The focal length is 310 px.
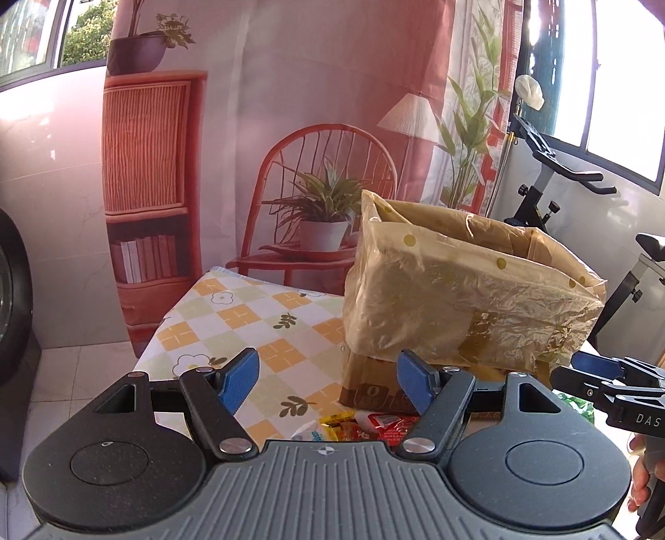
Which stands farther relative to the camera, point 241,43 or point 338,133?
point 338,133

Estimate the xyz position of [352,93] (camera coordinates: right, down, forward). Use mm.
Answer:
(61, -438, 632)

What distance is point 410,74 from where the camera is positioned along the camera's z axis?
0.664 metres

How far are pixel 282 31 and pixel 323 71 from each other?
13.5 centimetres

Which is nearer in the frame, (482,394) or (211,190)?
(482,394)

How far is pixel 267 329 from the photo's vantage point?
47.4 cm

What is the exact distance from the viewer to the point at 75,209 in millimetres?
714

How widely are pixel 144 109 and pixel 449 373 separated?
632mm

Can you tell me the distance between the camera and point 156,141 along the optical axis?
19.37 inches

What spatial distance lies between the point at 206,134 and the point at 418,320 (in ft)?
1.729

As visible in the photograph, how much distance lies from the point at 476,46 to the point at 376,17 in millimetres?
407

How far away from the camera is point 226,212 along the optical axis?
65.1 centimetres

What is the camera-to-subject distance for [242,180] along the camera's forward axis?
633mm

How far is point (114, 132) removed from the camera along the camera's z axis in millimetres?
440

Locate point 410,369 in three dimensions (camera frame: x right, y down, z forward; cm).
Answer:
(3.4, 3.6, 12.0)

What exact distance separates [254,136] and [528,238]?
1.836 feet

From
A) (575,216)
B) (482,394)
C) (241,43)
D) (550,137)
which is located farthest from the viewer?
(550,137)

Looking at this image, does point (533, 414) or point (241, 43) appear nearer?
point (533, 414)

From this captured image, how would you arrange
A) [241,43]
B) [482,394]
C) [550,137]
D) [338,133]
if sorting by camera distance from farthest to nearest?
1. [550,137]
2. [338,133]
3. [241,43]
4. [482,394]

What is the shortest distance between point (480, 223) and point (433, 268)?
0.236 metres

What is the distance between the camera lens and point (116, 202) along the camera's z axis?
50.8 centimetres

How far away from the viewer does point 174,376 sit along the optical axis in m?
0.356

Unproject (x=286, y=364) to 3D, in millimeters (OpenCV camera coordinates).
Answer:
(-55, 115, 415)
